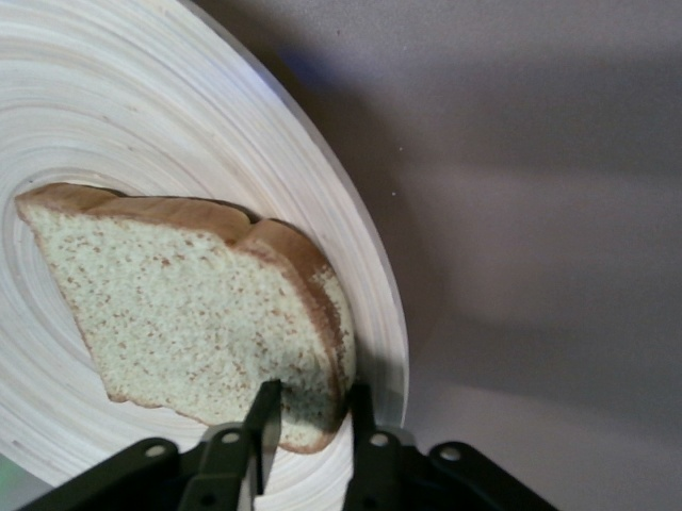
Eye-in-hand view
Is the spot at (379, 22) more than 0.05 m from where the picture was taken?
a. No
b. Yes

b.

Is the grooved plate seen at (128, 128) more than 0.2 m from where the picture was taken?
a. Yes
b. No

b.

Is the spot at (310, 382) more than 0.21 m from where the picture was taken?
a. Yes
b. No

b.

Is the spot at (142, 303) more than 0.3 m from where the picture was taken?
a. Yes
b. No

b.

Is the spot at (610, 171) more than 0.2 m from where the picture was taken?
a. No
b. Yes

a.

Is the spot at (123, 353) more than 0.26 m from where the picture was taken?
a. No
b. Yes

a.

